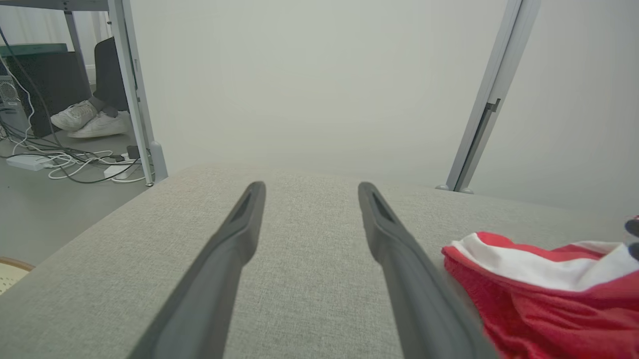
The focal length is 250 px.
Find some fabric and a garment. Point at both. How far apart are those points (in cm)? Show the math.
Fabric: pixel (555, 297), depth ≈ 15.8 cm
Garment: pixel (110, 92), depth ≈ 142.3 cm
Difference in the image plane ≈ 153.8 cm
Depth difference = 142.3 − 15.8 = 126.5 cm
Total distance = √(difference in the image plane² + depth difference²) = √(153.8² + 126.5²) = 199.1 cm
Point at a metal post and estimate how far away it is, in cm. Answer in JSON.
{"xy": [72, 30], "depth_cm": 135.7}
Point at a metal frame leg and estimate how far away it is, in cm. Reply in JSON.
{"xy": [118, 34], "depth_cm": 72.5}
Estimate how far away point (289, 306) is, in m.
0.213
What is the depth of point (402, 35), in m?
0.583
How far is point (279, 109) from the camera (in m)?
0.717
